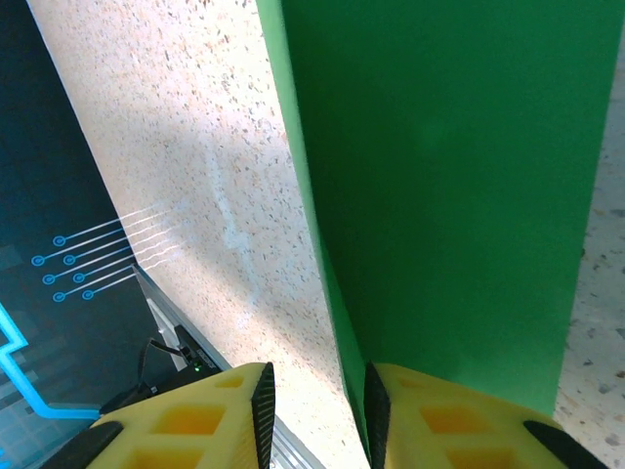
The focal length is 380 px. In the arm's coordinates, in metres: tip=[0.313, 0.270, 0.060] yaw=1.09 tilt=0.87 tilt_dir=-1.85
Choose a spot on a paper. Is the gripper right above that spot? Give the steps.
Paper: at (449, 195)
Going straight down, the gripper lands at: (442, 286)
Gap right in the picture ~ -0.004 m
Gap up in the picture ~ 0.031 m
Picture right, in the arm's axes = (cos(yaw), sin(yaw)) = (cos(1.09), sin(1.09)) = (0.462, 0.887)
Picture up, in the arm's axes = (-sin(yaw), cos(yaw)) = (-0.887, 0.462)
Move = gap right * picture right + gap up * picture up = -0.004 * (0.462, 0.887) + 0.031 * (-0.887, 0.462) = (-0.029, 0.011) m
New position = tip + move = (0.313, 0.270) + (-0.029, 0.011) = (0.284, 0.281) m
Length of the move = sqrt((-0.029)**2 + 0.011**2) = 0.031 m
Lined up (within 0.02 m)? 0.031 >= 0.02, so no
